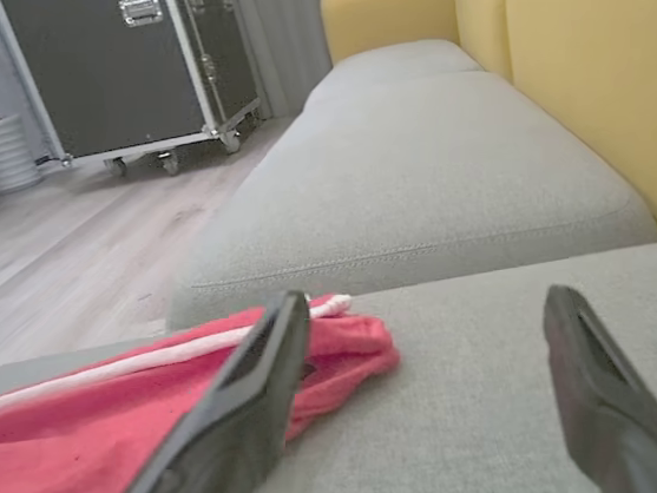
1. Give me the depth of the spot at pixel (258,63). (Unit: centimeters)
358.3 centimeters
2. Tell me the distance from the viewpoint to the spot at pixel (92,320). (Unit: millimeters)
1494 millimeters
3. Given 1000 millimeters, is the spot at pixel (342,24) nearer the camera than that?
nope
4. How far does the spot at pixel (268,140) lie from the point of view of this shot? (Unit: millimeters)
3004 millimeters
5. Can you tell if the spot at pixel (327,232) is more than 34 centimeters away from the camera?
yep
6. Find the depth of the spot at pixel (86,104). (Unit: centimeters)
268.4 centimeters
